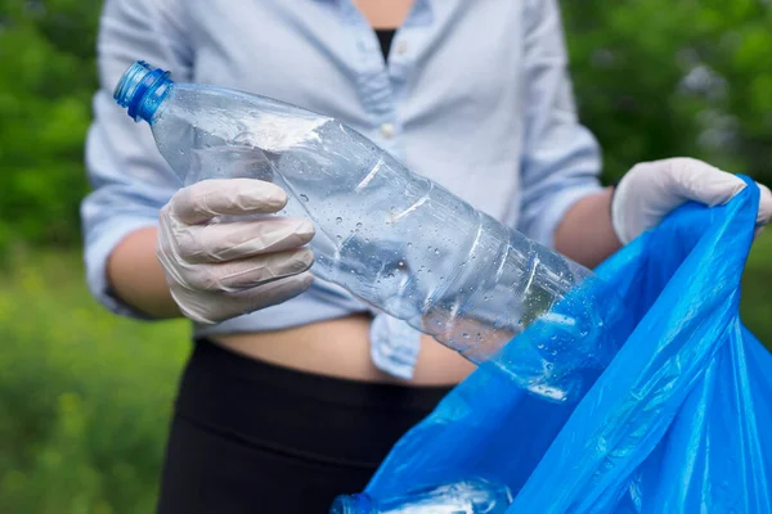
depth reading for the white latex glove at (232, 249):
29.9 inches
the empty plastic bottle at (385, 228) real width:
2.9 inches
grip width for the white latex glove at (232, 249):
3.2 inches
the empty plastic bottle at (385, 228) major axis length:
12.2 inches
